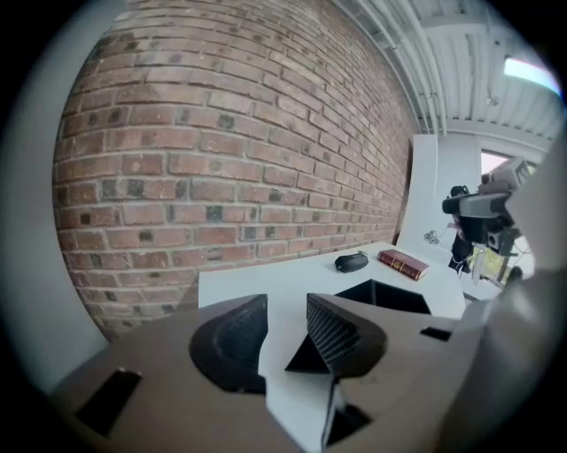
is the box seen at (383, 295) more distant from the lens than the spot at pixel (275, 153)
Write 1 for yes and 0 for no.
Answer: 0
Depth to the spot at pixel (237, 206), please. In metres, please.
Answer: 0.351 metres.
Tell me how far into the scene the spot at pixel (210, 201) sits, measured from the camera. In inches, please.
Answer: It's roughly 12.2 inches from the lens.
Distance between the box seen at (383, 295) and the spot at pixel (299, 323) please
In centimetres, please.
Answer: They're about 18.7 centimetres apart.
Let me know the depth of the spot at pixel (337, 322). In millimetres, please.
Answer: The spot at pixel (337, 322) sits about 69 millimetres away.
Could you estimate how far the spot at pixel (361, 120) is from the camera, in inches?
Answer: About 20.2 inches.
